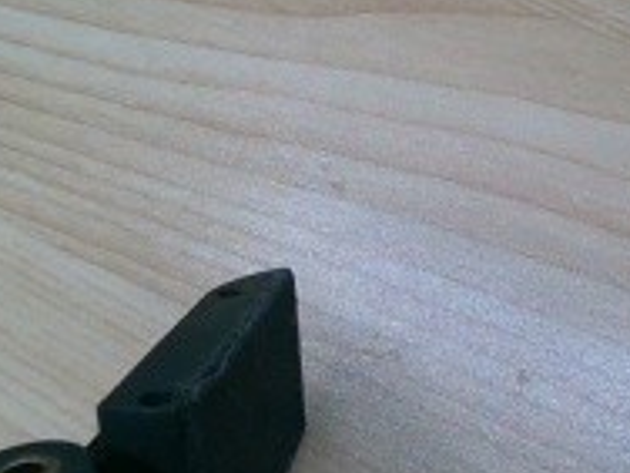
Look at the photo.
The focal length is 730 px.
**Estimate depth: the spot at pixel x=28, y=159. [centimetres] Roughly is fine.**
14 cm

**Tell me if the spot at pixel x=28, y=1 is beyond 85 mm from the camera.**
Yes

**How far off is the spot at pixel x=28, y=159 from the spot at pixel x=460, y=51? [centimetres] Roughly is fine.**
8 cm

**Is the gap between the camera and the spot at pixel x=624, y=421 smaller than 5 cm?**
No

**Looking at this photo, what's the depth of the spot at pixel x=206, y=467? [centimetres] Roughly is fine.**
7 cm

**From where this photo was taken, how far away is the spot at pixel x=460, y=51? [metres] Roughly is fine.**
0.14 m

